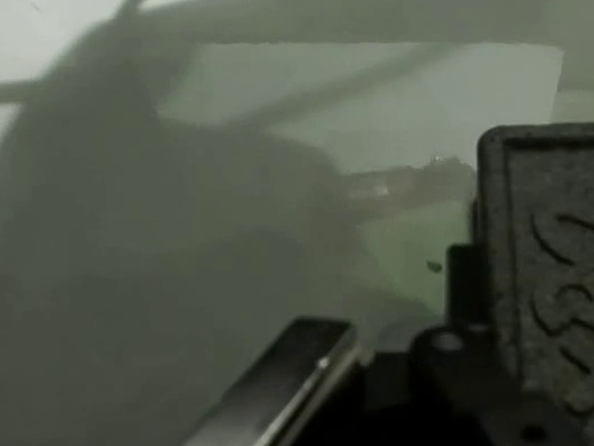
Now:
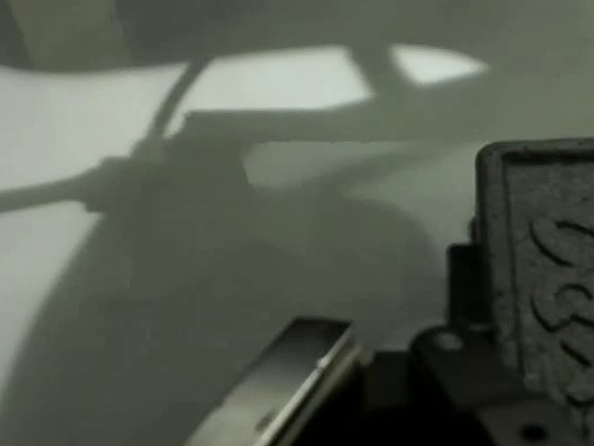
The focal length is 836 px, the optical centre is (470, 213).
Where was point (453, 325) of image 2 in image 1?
on the gripper
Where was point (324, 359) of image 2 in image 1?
on the gripper
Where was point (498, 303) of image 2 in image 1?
on the gripper
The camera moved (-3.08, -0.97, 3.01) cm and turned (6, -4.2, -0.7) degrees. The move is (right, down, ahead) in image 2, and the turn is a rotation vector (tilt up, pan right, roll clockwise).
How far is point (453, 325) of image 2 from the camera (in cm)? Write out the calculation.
In image 1: it moves with the camera, so can't triangulate
Depth by eye: about 12.8 cm
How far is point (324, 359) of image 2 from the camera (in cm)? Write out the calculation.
In image 1: it moves with the camera, so can't triangulate
Depth by eye: about 11.5 cm
